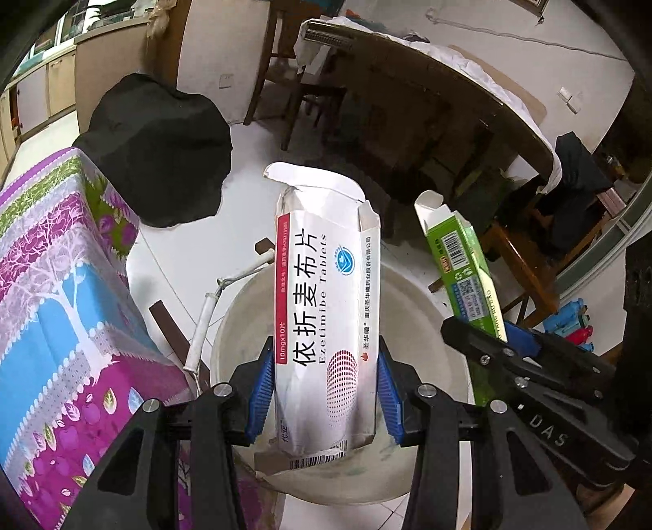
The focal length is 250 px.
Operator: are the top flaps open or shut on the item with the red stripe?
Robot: open
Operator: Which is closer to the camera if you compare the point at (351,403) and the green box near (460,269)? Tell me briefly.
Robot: The point at (351,403).
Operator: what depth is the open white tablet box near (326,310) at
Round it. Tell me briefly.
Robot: Close to 0.09 metres.
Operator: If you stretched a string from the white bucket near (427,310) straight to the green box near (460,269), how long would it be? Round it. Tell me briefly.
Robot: Best guess: 0.13 metres.
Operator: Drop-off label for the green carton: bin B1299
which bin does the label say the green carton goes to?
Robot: The green carton goes to bin B1299.
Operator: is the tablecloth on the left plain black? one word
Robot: No
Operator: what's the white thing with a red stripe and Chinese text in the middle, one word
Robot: Box
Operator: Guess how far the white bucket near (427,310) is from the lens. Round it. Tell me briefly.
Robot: I'd say 0.26 metres.
